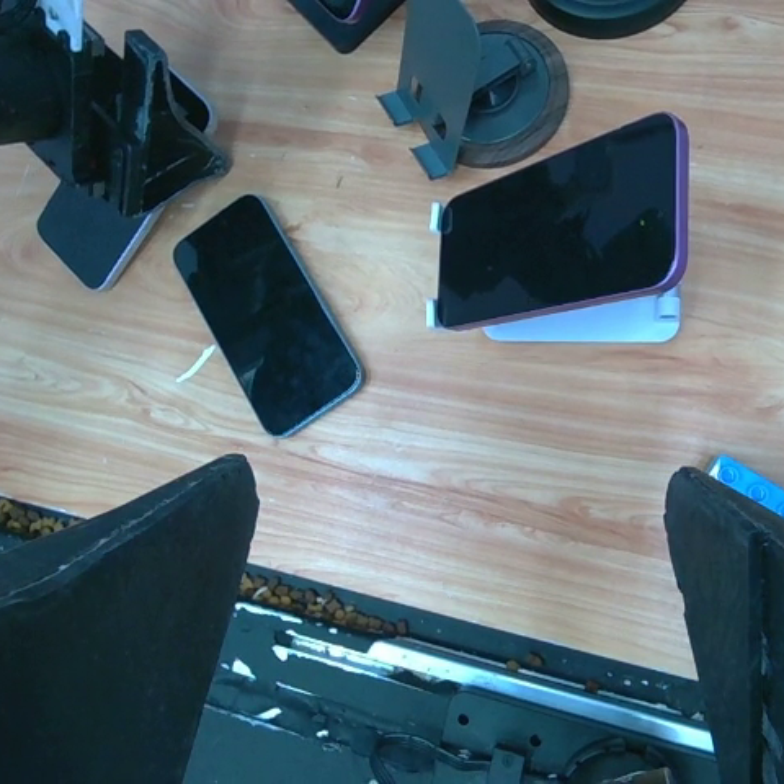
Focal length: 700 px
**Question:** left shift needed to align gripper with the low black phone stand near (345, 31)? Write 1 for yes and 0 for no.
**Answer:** 1

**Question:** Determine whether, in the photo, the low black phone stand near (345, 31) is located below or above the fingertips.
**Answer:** Above.

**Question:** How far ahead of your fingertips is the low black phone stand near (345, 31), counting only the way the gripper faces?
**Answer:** 0.378 meters.

